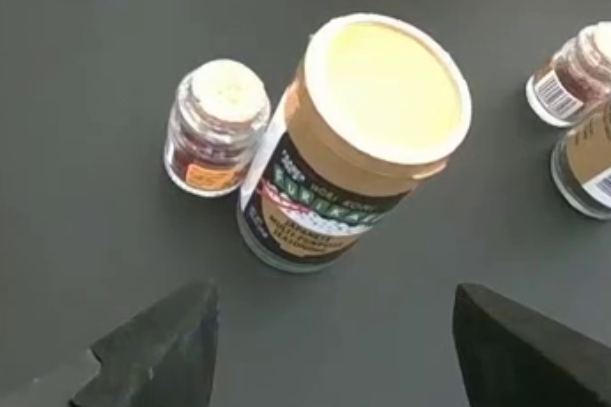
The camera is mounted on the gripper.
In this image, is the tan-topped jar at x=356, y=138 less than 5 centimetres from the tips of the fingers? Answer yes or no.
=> No
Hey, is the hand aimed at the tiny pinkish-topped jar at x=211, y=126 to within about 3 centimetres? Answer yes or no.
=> No
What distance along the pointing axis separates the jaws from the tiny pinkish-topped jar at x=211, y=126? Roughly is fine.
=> Approximately 5 inches.
